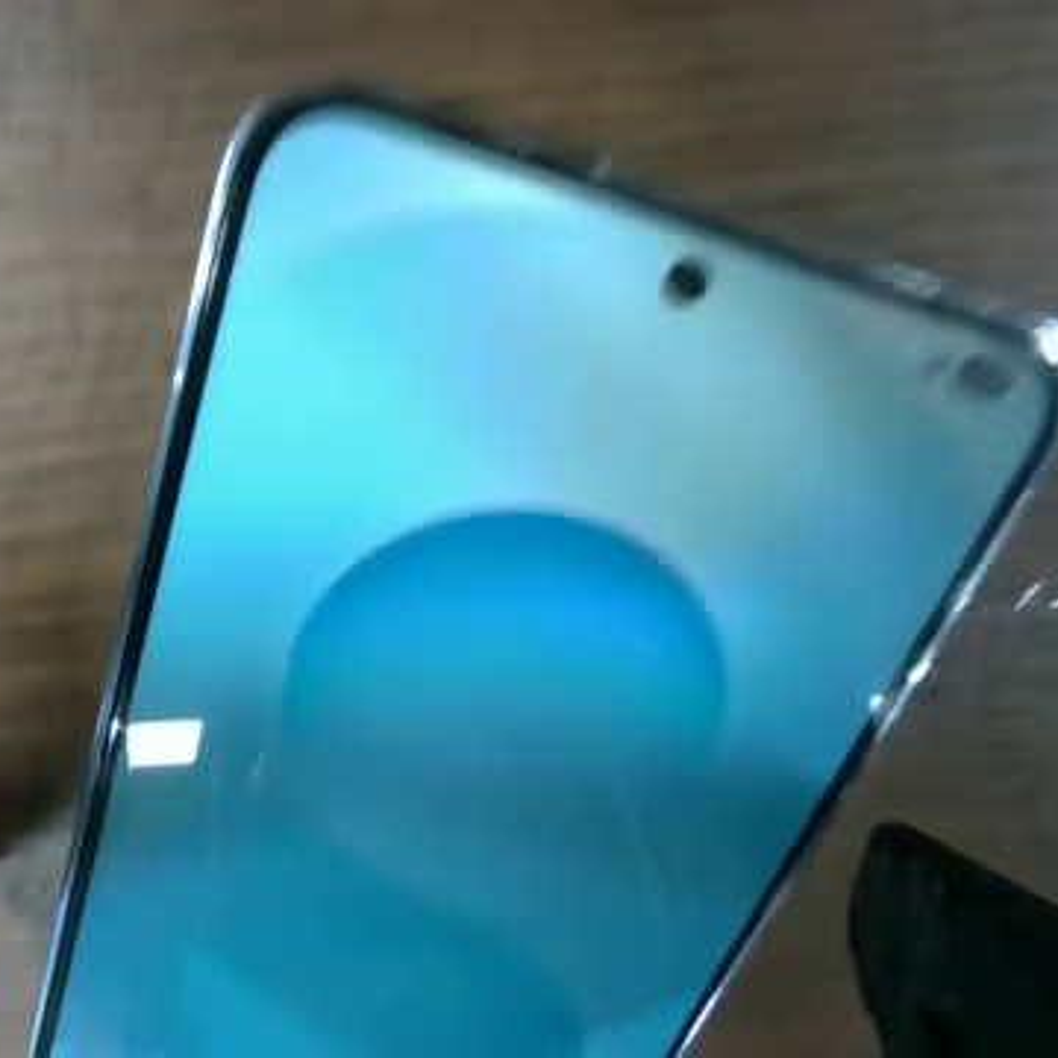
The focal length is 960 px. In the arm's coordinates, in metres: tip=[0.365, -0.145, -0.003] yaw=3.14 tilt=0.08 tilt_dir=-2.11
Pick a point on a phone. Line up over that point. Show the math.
Phone: pixel (512, 677)
Spot straight below the gripper: (415, 857)
Gap right in the picture ≈ 0.009 m
Gap up in the picture ≈ 0.021 m
Picture right, in the arm's axes = (cos(yaw), sin(yaw)) = (cos(3.14), sin(3.14)) = (-1.000, 0.002)
Picture up, in the arm's axes = (-sin(yaw), cos(yaw)) = (-0.002, -1.000)
Move = gap right · picture right + gap up · picture up = 0.009 · (-1.000, 0.002) + 0.021 · (-0.002, -1.000) = (-0.009, -0.021) m
Goal = tip + move = (0.365, -0.145) + (-0.009, -0.021) = (0.356, -0.166) m
Distance to move = √((-0.009)² + (-0.021)²) = 0.023 m
Lined up before the move (within 0.02 m)? 0.023 ≥ 0.02, so no
